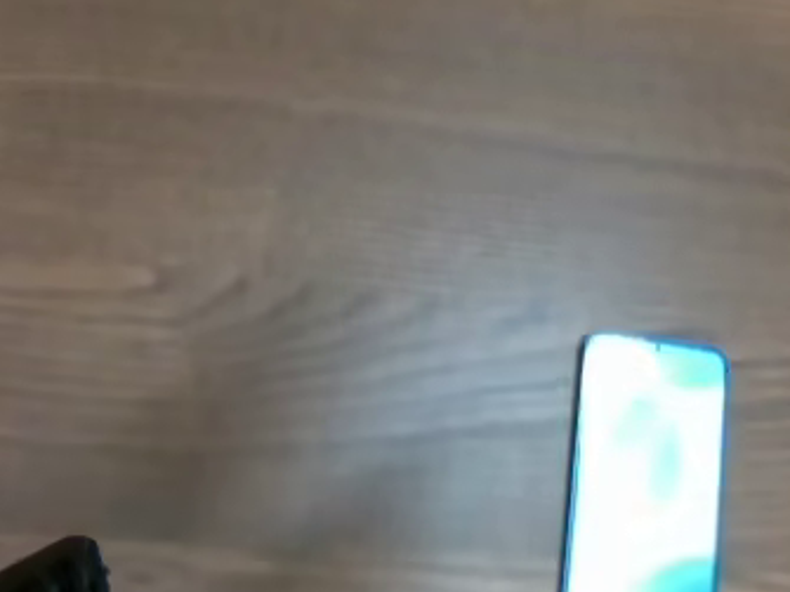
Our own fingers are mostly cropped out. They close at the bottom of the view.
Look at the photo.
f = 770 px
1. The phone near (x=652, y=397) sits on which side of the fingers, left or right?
Right.
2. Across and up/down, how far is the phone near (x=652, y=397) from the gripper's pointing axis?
Right by 0.08 meters; down by 0.13 meters.
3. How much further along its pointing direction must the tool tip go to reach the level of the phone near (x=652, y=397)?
0.25 meters.
